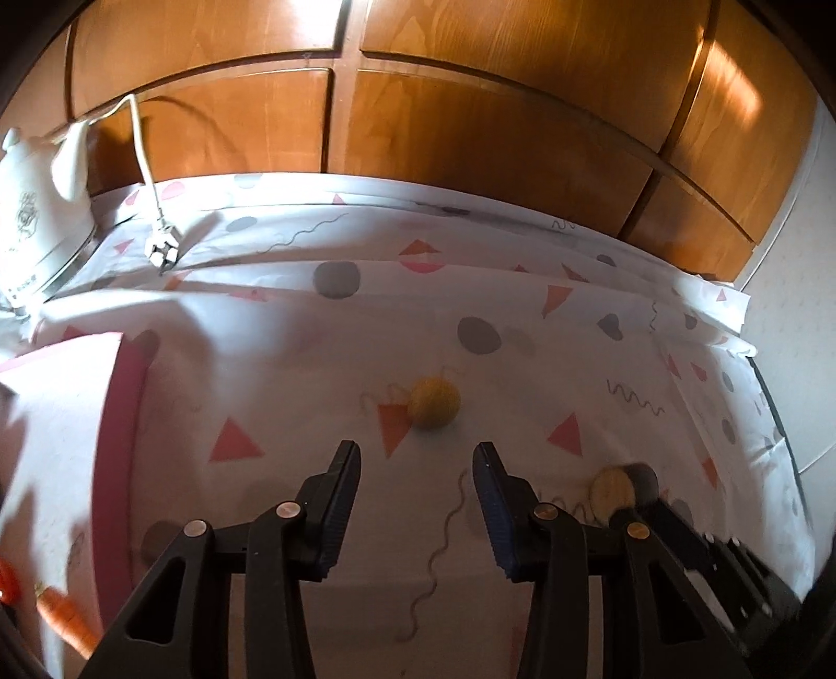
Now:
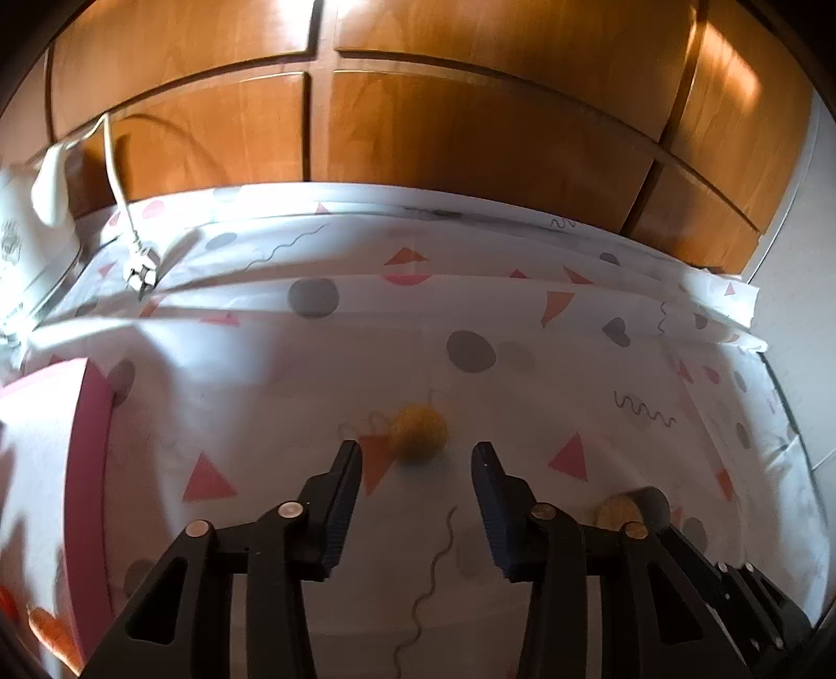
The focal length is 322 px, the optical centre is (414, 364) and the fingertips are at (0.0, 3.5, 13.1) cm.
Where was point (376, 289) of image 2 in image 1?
[394, 275]
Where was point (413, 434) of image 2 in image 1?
[431, 401]
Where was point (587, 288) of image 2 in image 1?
[584, 285]
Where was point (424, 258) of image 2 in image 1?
[435, 250]
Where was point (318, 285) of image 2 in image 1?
[342, 268]
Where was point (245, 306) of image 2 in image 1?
[270, 284]
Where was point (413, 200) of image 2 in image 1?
[424, 196]
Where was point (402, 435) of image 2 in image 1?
[420, 402]
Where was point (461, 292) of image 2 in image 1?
[472, 281]
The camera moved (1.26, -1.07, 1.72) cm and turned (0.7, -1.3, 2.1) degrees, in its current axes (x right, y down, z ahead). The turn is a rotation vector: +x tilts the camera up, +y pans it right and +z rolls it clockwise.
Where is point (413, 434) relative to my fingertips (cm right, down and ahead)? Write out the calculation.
Match in image 1: (431, 401)
Lens distortion: small
With the camera's turn undone = (431, 401) rotated by (-0.7, 1.3, -2.1) degrees = (440, 404)
Shift in y = 404 - 434 = -30 px
Pixels from centre = 404 - 364 = 40 px
Depth = (focal length × move down - pixels from centre × move ahead) / shift = (322 × (-1.07) - 40 × 1.72) / (-30) = (-344.54 - 68.8) / (-30) = -413.34 / (-30) = 13.8 cm
Right of the camera = (x - centre x) × depth / focal length = (413 - 414) × 13.8 / 322 = 0.0 cm
Down from the camera = (y - centre y) × depth / focal length = (434 - 364) × 13.8 / 322 = 3.0 cm
From the fingertips = (right, down, depth) - fingertips = (0.0, 3.0, 13.8) - (0.0, 3.5, 13.1) = (0.0, -0.5, 0.7) cm
Between the fingers? maybe
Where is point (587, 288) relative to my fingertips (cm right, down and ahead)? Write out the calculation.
Match in image 1: (584, 285)
Lens distortion: too large to triangulate
Estimated depth ≈ 21.7 cm
Right of the camera ≈ 13.3 cm
Down from the camera ≈ -5.9 cm
From the fingertips = (right, down, depth) - fingertips = (13.3, -5.9, 21.7) - (0.0, 3.5, 13.1) = (13.3, -9.4, 8.6) cm
Between the fingers? no
